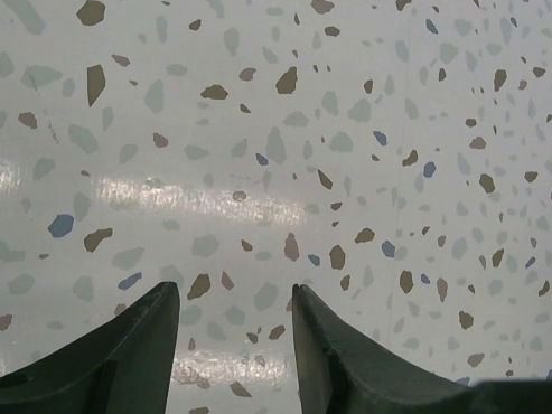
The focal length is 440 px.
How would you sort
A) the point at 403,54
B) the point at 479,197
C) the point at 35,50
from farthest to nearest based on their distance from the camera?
the point at 479,197
the point at 403,54
the point at 35,50

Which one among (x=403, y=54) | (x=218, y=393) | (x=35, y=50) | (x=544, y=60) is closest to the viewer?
(x=35, y=50)

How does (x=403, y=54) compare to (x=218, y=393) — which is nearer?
(x=218, y=393)

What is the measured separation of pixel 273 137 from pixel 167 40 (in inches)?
3.86

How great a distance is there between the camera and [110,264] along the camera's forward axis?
269 mm

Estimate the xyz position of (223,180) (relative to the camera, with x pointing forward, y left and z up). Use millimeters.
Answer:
(304, 37, 18)

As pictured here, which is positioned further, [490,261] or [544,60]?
[544,60]

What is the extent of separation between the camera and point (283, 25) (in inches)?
13.01

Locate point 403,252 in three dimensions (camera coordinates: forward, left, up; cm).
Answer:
(36.8, -10.6, -3.8)

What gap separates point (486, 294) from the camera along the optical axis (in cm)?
40.7

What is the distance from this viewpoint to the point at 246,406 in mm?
303

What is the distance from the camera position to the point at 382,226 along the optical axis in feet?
1.181

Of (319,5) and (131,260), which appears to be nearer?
(131,260)

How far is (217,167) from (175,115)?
4.5cm

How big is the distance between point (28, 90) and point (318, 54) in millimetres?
206

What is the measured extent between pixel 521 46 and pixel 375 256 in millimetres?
271

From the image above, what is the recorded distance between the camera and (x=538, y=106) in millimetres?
449

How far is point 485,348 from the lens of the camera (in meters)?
0.403

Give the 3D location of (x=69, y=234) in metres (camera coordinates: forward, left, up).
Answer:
(0.260, 0.126, -0.017)

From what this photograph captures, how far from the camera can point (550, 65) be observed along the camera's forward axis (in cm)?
46.0

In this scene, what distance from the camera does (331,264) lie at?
1.107ft

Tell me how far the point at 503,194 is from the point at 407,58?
161 millimetres

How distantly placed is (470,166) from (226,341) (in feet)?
0.889
